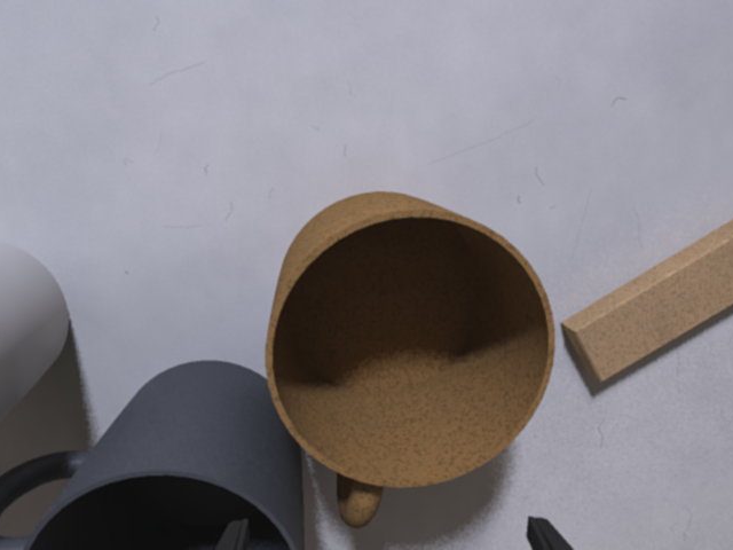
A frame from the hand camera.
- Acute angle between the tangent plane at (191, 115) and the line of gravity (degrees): 90
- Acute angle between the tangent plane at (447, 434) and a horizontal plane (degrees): 90
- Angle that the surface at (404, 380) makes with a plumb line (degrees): 88
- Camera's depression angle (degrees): 76
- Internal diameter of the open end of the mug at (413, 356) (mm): 79
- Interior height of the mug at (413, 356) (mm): 63
